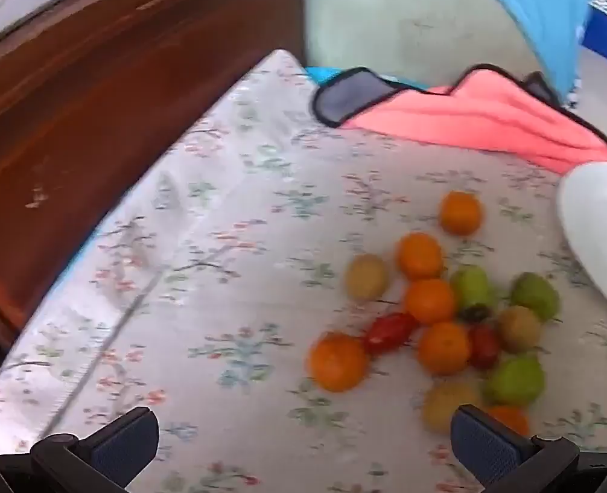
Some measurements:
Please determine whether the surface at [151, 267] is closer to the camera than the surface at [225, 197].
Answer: Yes
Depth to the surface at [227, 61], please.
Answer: Estimated at 37.9 centimeters.
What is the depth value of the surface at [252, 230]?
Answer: The surface at [252, 230] sits about 35.9 centimeters away.
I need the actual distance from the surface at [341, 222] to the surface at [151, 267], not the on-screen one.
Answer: Around 14.8 centimeters, point to point.
